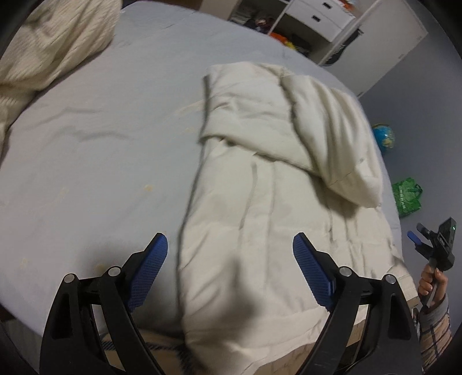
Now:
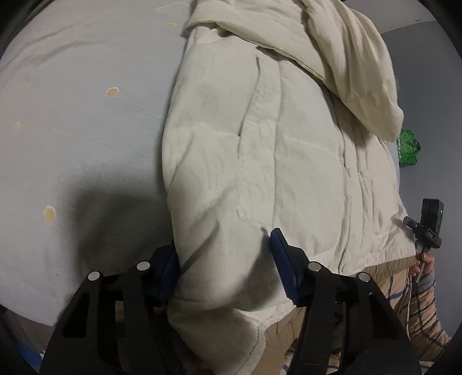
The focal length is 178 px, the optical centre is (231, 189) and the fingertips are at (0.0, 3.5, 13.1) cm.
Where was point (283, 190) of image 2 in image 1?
[272, 265]
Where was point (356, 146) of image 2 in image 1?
[345, 218]
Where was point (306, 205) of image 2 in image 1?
[294, 274]
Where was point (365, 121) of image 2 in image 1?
[348, 197]
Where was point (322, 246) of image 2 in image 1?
[308, 303]
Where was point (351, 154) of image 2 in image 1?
[339, 226]
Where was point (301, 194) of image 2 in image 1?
[287, 266]
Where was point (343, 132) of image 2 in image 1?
[330, 210]
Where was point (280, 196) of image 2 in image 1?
[270, 269]
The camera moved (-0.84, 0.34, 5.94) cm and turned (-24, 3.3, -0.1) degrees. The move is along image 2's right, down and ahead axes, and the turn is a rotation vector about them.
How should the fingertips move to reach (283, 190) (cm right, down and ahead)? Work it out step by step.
Same point in image 1: (272, 265)
Lens distortion: too large to triangulate
Depth ≈ 13.9 cm
Right of the camera = (x - centre x) * depth / focal length = (283 - 231) * 13.9 / 178 = 4.1 cm
Down from the camera = (y - centre y) * depth / focal length = (190 - 189) * 13.9 / 178 = 0.1 cm
Offset = (right, down, depth) - fingertips = (4.1, 0.1, 13.9) - (0.0, 3.5, 13.1) = (4.1, -3.4, 0.8) cm
Between the fingers? no
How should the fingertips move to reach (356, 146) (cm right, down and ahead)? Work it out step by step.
Same point in image 1: (345, 218)
Lens distortion: too large to triangulate
Depth ≈ 22.2 cm
Right of the camera ≈ 19.6 cm
Down from the camera ≈ -6.7 cm
Offset = (right, down, depth) - fingertips = (19.6, -6.7, 22.2) - (0.0, 3.5, 13.1) = (19.6, -10.2, 9.1) cm
Between the fingers? no
